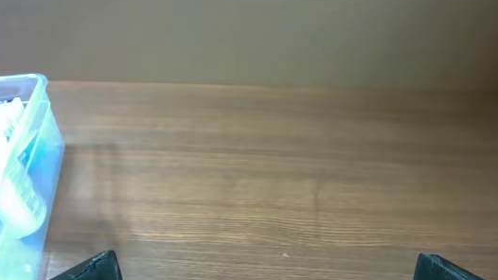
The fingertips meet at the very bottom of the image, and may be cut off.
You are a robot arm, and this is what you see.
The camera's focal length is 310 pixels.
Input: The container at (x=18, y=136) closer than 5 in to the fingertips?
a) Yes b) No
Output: b
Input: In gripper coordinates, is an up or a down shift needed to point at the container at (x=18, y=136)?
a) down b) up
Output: a
